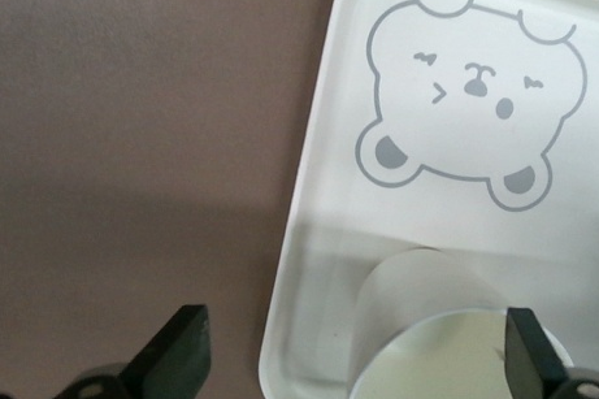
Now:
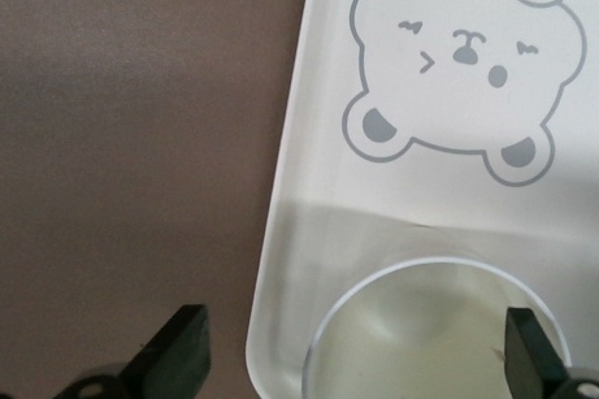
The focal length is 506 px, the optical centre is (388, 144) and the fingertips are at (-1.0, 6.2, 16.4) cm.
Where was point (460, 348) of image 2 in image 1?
[462, 363]
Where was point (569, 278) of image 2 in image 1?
[557, 294]
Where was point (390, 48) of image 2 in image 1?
[405, 78]
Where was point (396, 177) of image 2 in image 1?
[405, 201]
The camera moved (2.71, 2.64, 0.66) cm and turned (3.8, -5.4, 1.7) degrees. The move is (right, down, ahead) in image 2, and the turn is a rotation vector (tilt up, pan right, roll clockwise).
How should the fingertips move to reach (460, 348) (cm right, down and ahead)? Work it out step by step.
Match in image 1: (462, 363)
Lens distortion: small
Corrected for the turn = (462, 363) rotated by (-3.8, 5.4, -1.7) degrees = (522, 406)
Parallax in x = 522 − 460 = 62 px
Pixels from centre = 522 − 388 = 134 px
Depth = (focal length × move right − pixels from centre × move ahead) / parallax = (506 × 2.71 − 134 × 0.66) / 62 = (1371.26 − 88.44) / 62 = 1282.82 / 62 = 20.7 cm
Right of the camera = (x − centre x) × depth / focal length = (460 − 388) × 20.7 / 506 = 2.9 cm
Down from the camera = (y − centre y) × depth / focal length = (348 − 144) × 20.7 / 506 = 8.3 cm
From the fingertips = (right, down, depth) − fingertips = (2.9, 8.3, 20.7) − (-1.0, 6.2, 16.4) = (3.9, 2.1, 4.3) cm
If I closed now, would that point be between the fingertips? no
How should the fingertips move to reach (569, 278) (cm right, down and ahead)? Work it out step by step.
Match in image 1: (557, 294)
Lens distortion: small
Corrected for the turn = (557, 294) rotated by (-3.8, 5.4, -1.7) degrees = (622, 332)
Parallax in y = 332 − 278 = 54 px
Pixels from centre = 332 − 144 = 188 px
Depth = (focal length × move down − pixels from centre × move ahead) / parallax = (506 × 2.64 − 188 × 0.66) / 54 = (1335.84 − 124.08) / 54 = 1211.76 / 54 = 22.4 cm
Right of the camera = (x − centre x) × depth / focal length = (569 − 388) × 22.4 / 506 = 8.0 cm
Down from the camera = (y − centre y) × depth / focal length = (278 − 144) × 22.4 / 506 = 5.9 cm
From the fingertips = (right, down, depth) − fingertips = (8.0, 5.9, 22.4) − (-1.0, 6.2, 16.4) = (9.0, -0.3, 6.0) cm
If I closed now, would that point be between the fingertips? no
